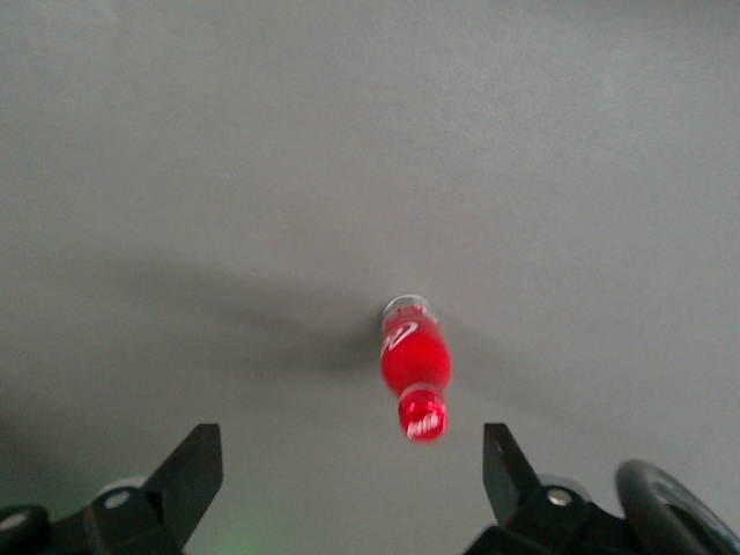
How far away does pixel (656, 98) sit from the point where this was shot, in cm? 37.4 centimetres
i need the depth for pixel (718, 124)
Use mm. 380 millimetres
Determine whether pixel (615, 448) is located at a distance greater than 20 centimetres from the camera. Yes
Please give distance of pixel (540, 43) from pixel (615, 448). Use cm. 39.9 centimetres
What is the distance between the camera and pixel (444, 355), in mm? 301 millimetres
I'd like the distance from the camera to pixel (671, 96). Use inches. 14.7 inches
